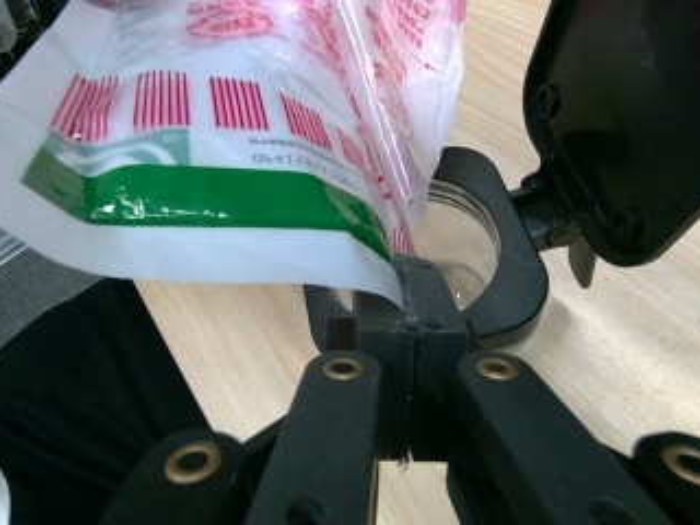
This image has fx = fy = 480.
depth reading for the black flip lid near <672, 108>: 10.1 centimetres
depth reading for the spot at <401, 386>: 8.1 centimetres
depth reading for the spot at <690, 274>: 21.2 centimetres
